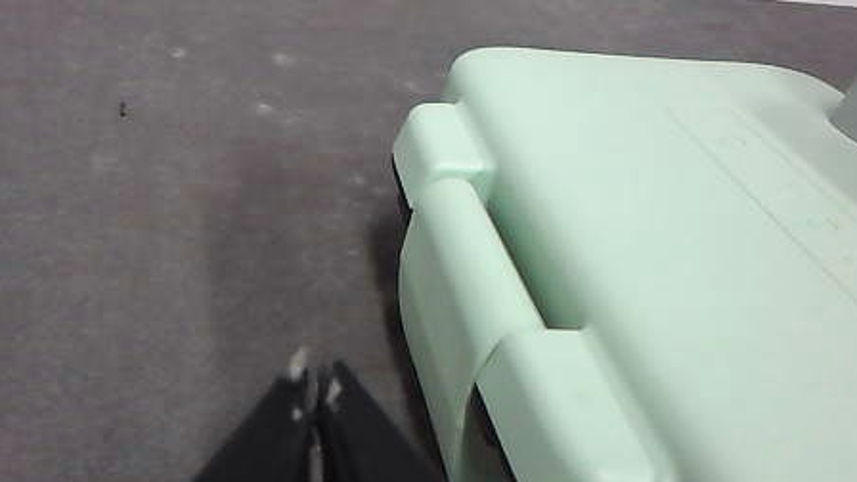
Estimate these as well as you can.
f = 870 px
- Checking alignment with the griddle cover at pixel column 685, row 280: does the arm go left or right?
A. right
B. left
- A. right
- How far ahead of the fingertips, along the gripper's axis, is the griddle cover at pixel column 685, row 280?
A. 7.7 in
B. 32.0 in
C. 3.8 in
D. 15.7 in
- C. 3.8 in
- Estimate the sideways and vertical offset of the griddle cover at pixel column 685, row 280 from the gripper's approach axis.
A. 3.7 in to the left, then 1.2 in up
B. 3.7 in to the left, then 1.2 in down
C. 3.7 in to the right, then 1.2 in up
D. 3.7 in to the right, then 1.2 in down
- D. 3.7 in to the right, then 1.2 in down
